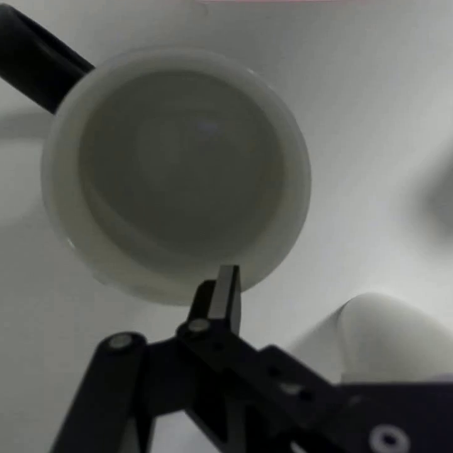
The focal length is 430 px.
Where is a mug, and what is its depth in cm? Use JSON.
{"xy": [176, 181], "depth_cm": 23.1}
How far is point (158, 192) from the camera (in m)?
0.230
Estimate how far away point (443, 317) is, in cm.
28.9
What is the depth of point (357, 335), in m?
0.235
